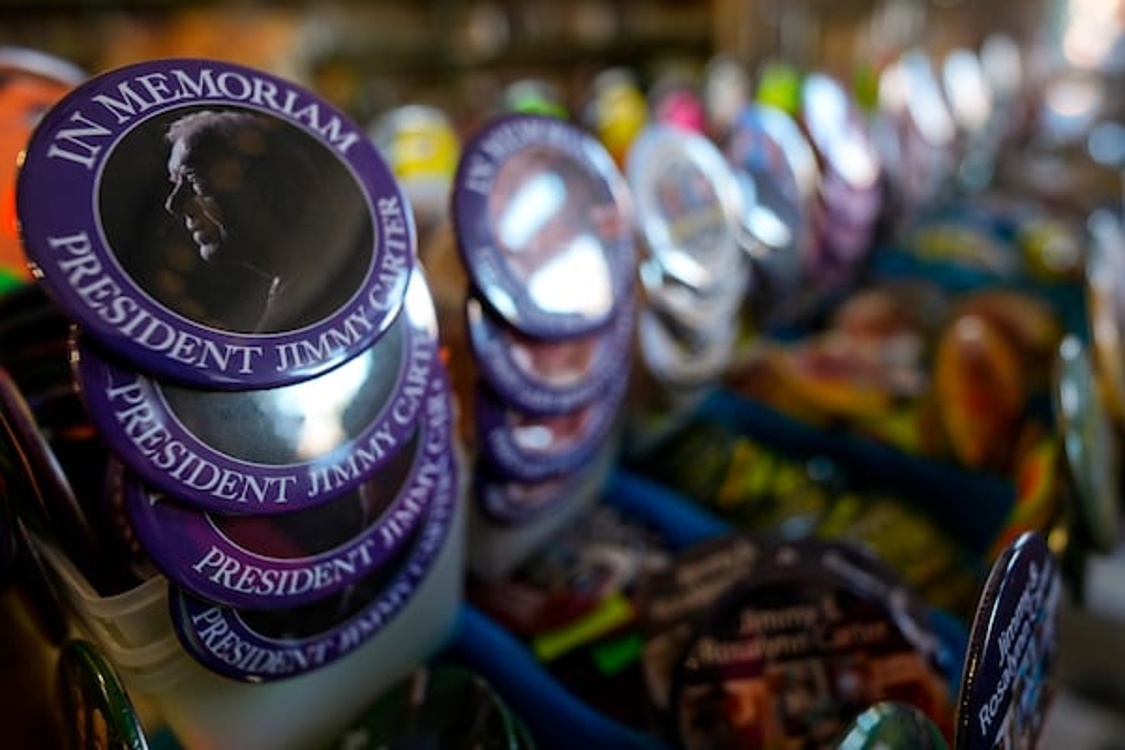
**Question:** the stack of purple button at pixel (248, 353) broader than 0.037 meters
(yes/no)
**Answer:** Yes.

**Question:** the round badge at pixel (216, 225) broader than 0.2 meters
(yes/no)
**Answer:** No.

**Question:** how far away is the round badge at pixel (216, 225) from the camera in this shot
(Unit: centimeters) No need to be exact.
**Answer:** 23 centimeters, roughly.

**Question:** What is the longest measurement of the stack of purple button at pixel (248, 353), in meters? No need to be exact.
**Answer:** Somewhere around 0.12 meters.

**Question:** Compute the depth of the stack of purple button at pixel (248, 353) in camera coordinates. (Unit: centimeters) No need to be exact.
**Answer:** 23 centimeters or so.

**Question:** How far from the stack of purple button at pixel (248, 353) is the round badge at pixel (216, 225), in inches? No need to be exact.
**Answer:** Straight line: 1 inch.

